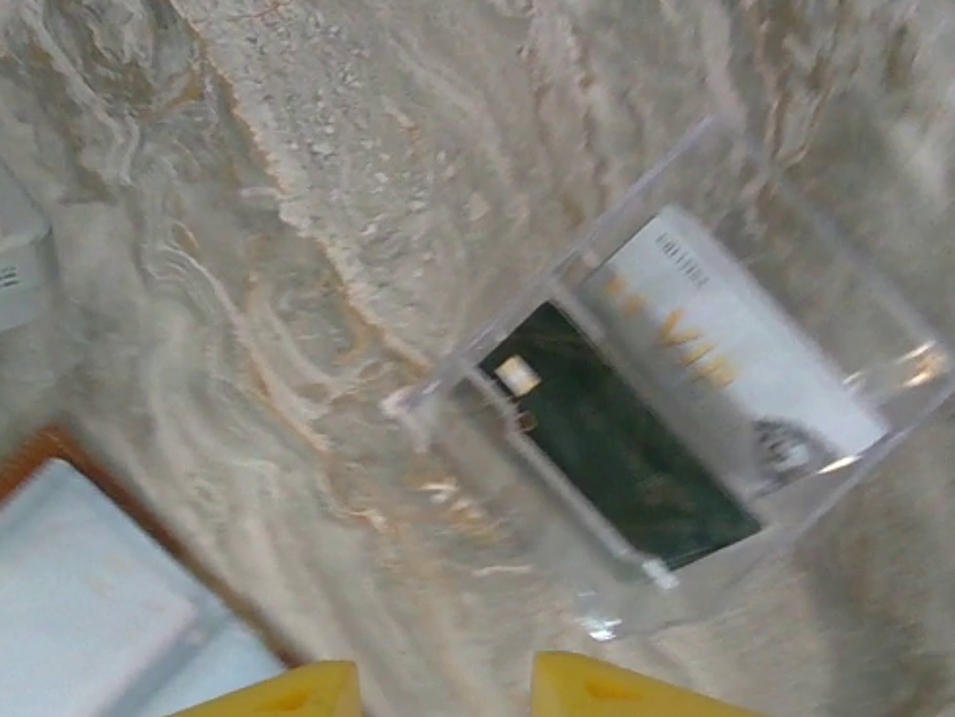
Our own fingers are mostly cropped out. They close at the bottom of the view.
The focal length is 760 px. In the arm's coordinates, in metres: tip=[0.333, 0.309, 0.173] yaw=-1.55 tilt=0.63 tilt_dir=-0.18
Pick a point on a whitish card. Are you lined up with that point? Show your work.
Whitish card: pixel (729, 336)
Going straight down, the gripper lands at: (379, 601)
Error right in the image ~ 0.095 m
Error up in the image ~ 0.072 m
Image right, in the arm's axes = (cos(yaw), sin(yaw)) = (cos(-1.55), sin(-1.55)) = (0.021, -1.000)
Image up, in the arm's axes = (-sin(yaw), cos(yaw)) = (1.000, 0.021)
Move = error right * image right + error up * image up = 0.095 * (0.021, -1.000) + 0.072 * (1.000, 0.021) = (0.074, -0.093) m
New position = tip + move = (0.333, 0.309) + (0.074, -0.093) = (0.407, 0.216) m
Distance to move = sqrt(0.074**2 + (-0.093)**2) = 0.119 m
Lined up (within 0.02 m)? 0.119 >= 0.02, so no
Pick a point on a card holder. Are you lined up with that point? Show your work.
Card holder: pixel (616, 439)
Going straight down, the gripper lands at: (379, 601)
Error right in the image ~ 0.067 m
Error up in the image ~ 0.047 m
Image right, in the arm's axes = (cos(yaw), sin(yaw)) = (cos(-1.55), sin(-1.55)) = (0.021, -1.000)
Image up, in the arm's axes = (-sin(yaw), cos(yaw)) = (1.000, 0.021)
Move = error right * image right + error up * image up = 0.067 * (0.021, -1.000) + 0.047 * (1.000, 0.021) = (0.048, -0.066) m
New position = tip + move = (0.333, 0.309) + (0.048, -0.066) = (0.381, 0.243) m
Distance to move = sqrt(0.048**2 + (-0.066)**2) = 0.082 m
Lined up (within 0.02 m)? 0.082 >= 0.02, so no
